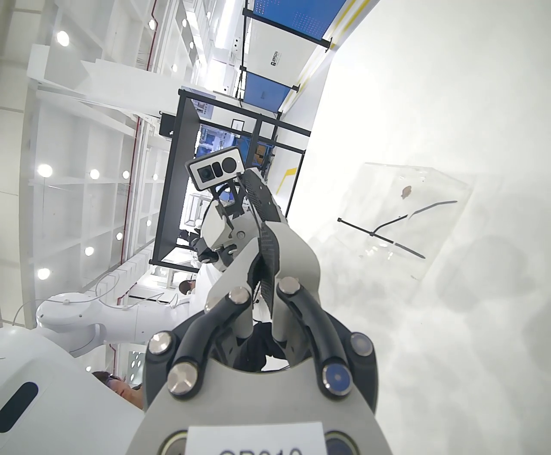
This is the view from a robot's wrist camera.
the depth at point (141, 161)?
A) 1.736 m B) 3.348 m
B)
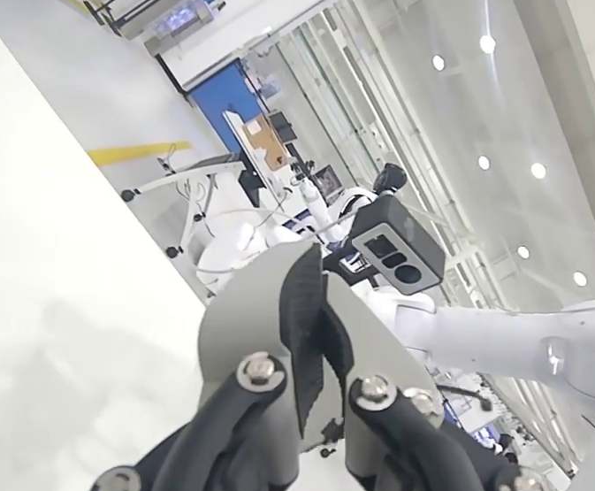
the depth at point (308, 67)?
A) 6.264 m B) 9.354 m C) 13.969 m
A)
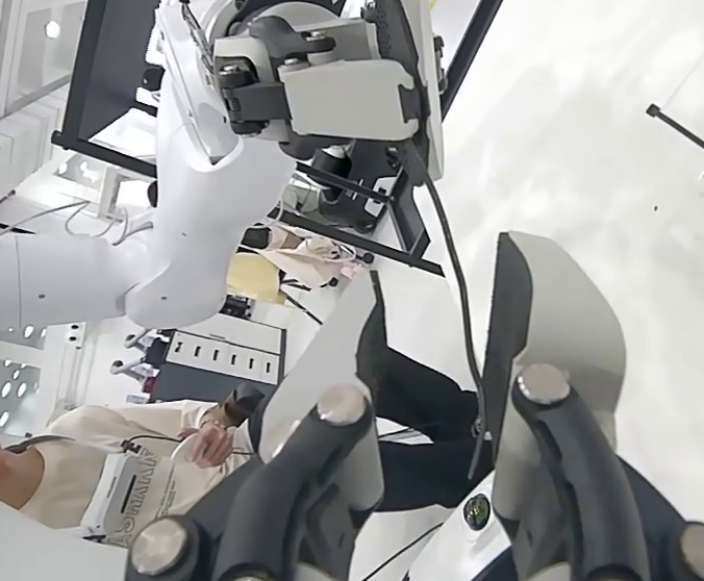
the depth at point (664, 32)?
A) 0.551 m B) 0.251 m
B)
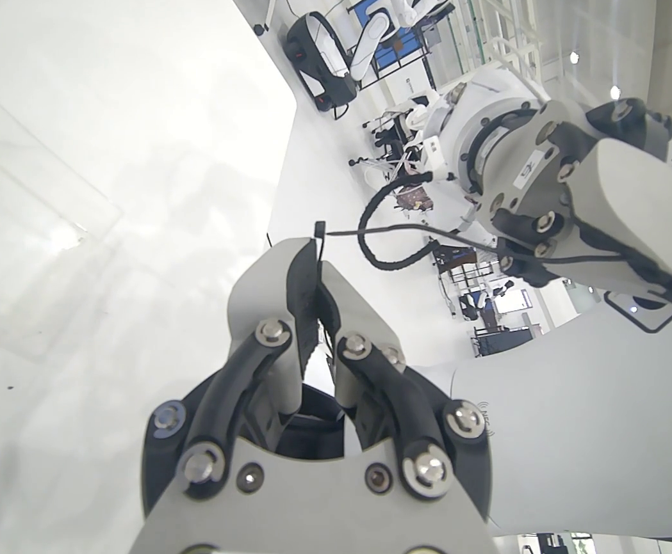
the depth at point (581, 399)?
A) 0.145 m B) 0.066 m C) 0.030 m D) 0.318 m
D)
